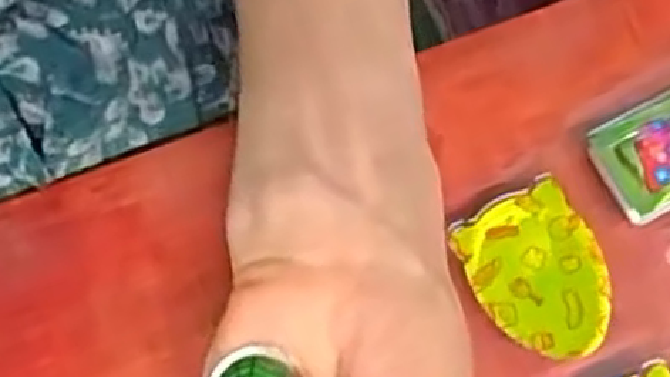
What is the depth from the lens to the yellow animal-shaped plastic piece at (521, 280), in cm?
29.1
